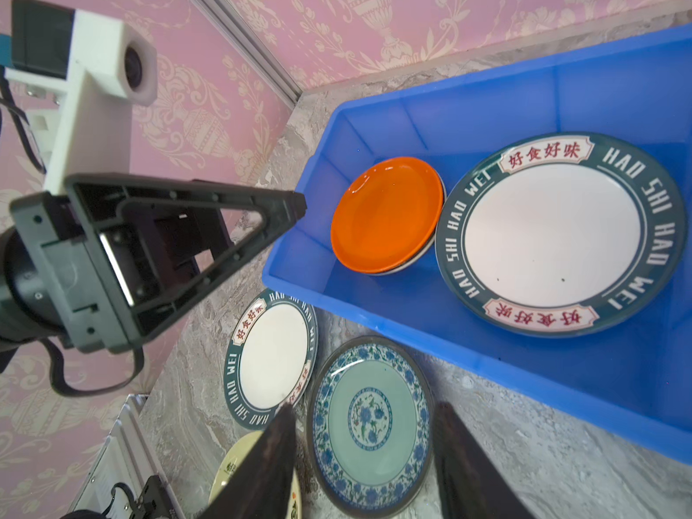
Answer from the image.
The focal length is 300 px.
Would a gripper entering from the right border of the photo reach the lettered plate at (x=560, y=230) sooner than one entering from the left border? yes
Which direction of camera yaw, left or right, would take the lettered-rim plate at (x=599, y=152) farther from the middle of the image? left
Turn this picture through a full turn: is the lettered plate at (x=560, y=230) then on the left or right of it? right
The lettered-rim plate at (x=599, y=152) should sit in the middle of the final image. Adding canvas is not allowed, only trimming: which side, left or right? left
